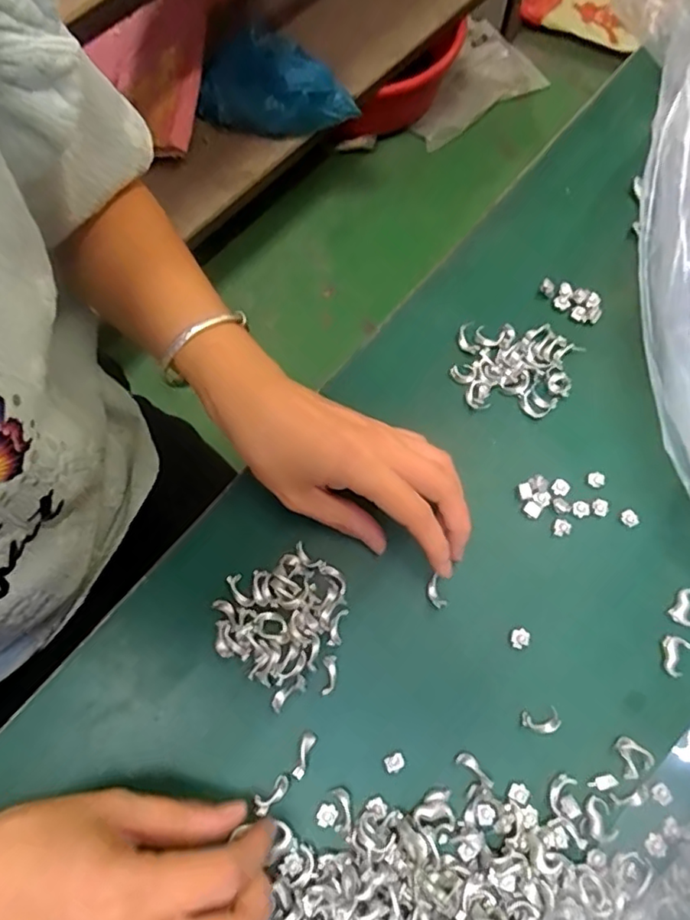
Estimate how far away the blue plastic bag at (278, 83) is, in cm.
103.9
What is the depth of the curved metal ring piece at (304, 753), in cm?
28.5
